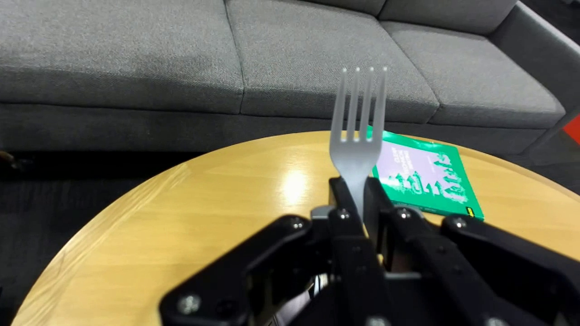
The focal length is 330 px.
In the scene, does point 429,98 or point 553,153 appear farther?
point 553,153

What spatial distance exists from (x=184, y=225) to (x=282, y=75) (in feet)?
2.112

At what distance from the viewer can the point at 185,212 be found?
49.2 centimetres

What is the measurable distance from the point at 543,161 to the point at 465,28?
117.4 centimetres

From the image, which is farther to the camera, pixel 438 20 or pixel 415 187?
pixel 438 20

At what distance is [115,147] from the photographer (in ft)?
3.330

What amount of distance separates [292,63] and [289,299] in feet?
3.314

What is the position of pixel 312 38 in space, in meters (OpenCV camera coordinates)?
(0.071, -0.457, 1.206)

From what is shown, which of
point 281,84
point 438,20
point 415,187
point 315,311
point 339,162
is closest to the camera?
point 315,311

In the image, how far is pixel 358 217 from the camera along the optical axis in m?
0.127

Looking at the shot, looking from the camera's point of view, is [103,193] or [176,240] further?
[103,193]

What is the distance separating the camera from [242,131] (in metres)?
1.100

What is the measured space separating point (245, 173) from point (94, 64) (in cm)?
52.8

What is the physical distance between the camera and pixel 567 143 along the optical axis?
2.530 metres

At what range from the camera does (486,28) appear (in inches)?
69.54

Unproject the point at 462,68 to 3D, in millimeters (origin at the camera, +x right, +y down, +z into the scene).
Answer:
(739, -416, 1446)

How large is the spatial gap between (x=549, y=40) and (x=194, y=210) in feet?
6.046

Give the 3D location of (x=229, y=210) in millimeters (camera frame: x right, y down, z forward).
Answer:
(-98, 73, 519)

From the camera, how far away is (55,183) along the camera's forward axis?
1.055 m

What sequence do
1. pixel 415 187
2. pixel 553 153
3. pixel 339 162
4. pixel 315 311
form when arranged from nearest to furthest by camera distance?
1. pixel 315 311
2. pixel 339 162
3. pixel 415 187
4. pixel 553 153

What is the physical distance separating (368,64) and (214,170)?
855mm

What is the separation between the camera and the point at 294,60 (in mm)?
1072

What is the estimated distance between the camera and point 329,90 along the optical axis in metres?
1.045
